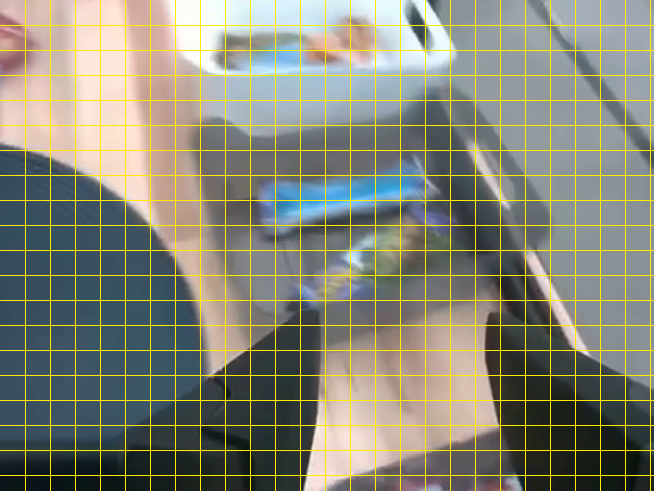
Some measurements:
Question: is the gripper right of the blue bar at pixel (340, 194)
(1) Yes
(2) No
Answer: (1)

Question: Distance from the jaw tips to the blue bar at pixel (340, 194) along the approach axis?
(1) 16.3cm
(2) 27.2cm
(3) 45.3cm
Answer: (2)

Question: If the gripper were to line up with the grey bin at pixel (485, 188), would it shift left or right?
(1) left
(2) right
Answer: (2)

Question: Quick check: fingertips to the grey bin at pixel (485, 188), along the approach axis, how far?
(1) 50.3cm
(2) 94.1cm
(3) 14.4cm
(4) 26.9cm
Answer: (4)

